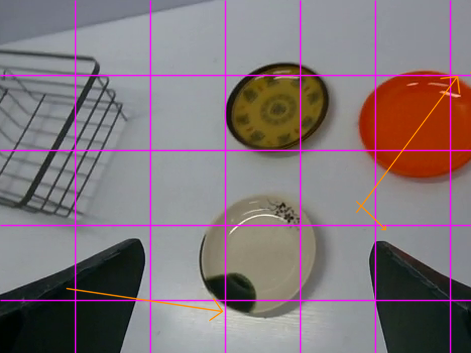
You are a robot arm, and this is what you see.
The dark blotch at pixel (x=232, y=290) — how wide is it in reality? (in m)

The dark blotch at pixel (x=232, y=290): about 0.041 m.

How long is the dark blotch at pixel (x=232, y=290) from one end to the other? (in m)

It comes to about 0.062 m.

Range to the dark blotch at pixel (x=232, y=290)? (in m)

Approximately 0.497 m.

